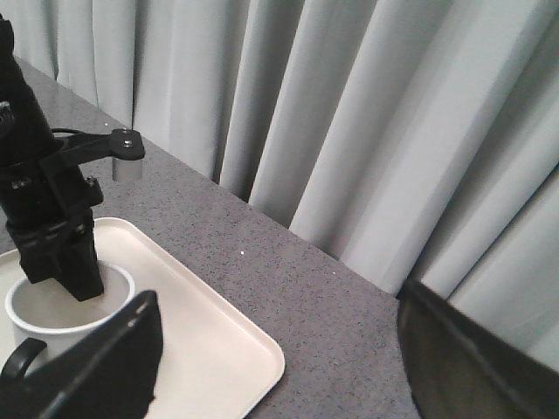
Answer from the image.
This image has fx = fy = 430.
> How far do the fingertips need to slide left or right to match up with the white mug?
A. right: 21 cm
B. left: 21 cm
B.
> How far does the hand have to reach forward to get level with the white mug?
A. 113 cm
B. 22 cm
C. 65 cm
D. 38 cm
B.
